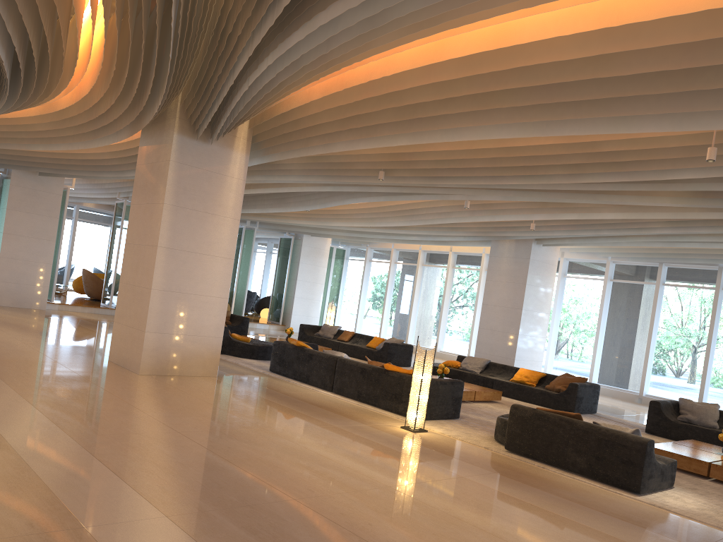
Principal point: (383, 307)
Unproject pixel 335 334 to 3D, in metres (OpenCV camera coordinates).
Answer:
(-1.35, 0.79, 17.81)

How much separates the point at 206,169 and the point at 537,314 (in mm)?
9411

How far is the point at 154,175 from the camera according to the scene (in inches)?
369

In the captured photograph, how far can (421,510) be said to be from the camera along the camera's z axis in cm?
487

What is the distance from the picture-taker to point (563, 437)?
6889 millimetres

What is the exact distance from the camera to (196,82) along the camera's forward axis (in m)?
7.97

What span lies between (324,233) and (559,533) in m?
16.9

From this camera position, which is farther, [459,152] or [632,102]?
[459,152]

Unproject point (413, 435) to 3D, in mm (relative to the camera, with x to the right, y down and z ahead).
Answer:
(368, 1567, 7621)

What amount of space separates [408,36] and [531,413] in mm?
4264

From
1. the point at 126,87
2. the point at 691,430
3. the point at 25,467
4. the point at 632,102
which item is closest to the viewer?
the point at 25,467

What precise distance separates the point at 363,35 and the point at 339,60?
0.81 meters

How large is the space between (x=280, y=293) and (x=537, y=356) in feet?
33.8

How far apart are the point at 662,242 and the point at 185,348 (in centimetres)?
948

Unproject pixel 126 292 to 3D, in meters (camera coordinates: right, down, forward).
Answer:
(-3.98, -0.23, 9.70)

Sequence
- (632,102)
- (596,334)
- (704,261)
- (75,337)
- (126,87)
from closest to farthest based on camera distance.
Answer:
1. (632,102)
2. (126,87)
3. (75,337)
4. (704,261)
5. (596,334)

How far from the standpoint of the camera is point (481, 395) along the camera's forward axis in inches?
443

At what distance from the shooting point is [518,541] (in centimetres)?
450

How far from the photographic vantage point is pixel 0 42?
6.37m

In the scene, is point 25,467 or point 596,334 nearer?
point 25,467

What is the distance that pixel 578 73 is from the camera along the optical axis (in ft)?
18.1

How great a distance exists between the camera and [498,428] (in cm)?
786
